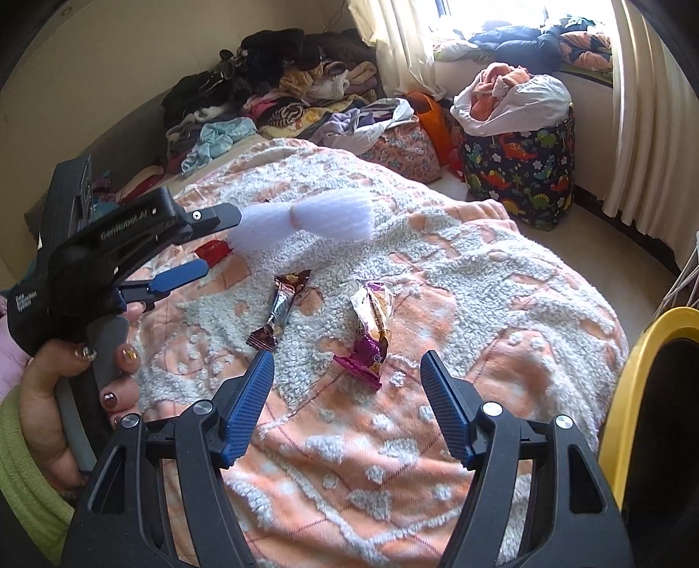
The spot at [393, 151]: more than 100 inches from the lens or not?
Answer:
no
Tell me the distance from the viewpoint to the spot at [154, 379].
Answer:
7.1 inches
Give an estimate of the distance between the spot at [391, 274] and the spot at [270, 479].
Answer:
6.8 inches
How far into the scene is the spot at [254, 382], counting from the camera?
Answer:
3.7 inches
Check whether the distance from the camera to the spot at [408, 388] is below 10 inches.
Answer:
yes
